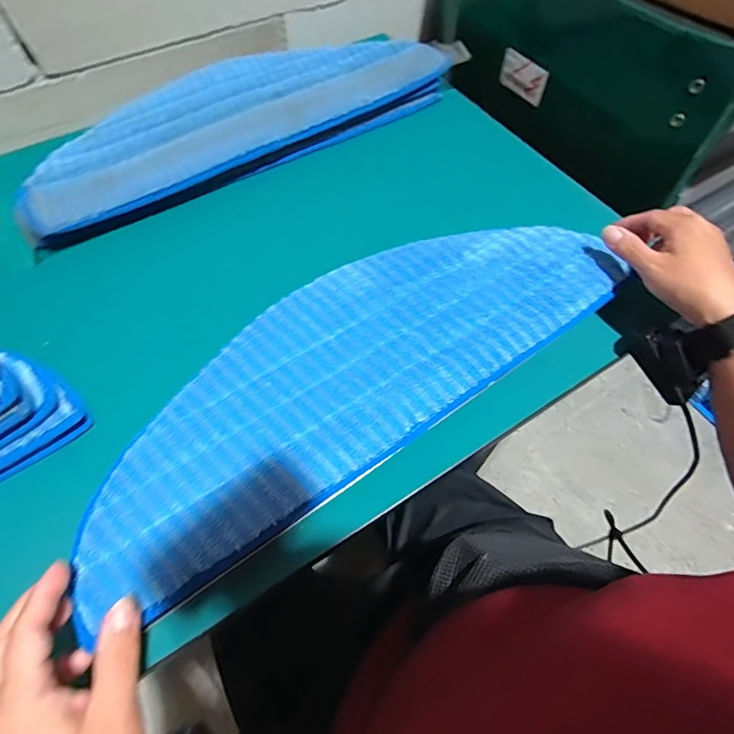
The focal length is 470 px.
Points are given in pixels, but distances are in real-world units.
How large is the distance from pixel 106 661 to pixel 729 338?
1.501ft

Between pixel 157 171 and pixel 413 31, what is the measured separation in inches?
19.51

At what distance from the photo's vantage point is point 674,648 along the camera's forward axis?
20.1cm

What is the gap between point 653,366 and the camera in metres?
0.40

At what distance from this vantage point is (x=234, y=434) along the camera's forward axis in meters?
0.34

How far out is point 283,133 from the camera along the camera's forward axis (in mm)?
528

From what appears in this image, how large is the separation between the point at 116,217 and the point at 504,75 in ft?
1.77

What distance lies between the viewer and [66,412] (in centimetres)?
36.2

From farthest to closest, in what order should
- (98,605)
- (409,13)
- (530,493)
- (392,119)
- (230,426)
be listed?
1. (530,493)
2. (409,13)
3. (392,119)
4. (230,426)
5. (98,605)

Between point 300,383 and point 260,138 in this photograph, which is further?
point 260,138

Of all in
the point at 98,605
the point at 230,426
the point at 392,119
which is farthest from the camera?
the point at 392,119

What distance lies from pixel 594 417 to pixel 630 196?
64.0 cm

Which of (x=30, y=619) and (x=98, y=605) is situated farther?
(x=98, y=605)

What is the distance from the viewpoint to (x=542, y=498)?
109.1cm

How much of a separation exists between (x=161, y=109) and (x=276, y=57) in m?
0.17

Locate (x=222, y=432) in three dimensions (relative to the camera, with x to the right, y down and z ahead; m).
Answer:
(-0.107, 0.048, 0.345)

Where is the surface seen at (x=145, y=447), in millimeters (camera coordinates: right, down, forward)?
(-161, 59, 339)

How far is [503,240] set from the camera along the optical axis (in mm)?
440

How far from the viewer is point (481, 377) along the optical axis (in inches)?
14.64

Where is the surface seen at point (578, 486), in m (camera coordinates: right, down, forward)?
(0.499, 0.282, 1.101)

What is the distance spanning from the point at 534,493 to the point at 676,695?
96.6 centimetres

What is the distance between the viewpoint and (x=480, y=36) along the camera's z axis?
0.66 metres

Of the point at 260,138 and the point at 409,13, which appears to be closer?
the point at 260,138
